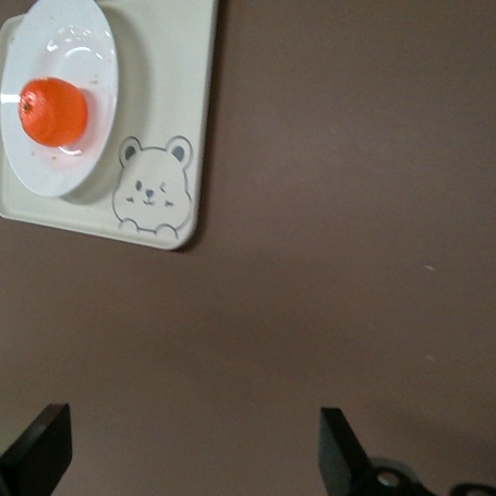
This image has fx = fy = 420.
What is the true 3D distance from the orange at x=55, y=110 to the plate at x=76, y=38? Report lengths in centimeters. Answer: ~10.2cm
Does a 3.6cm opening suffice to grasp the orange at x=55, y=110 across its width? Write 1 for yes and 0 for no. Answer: 0
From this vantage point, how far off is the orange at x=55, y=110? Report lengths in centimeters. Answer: ~44.1cm
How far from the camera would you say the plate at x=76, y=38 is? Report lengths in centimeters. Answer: ~47.6cm
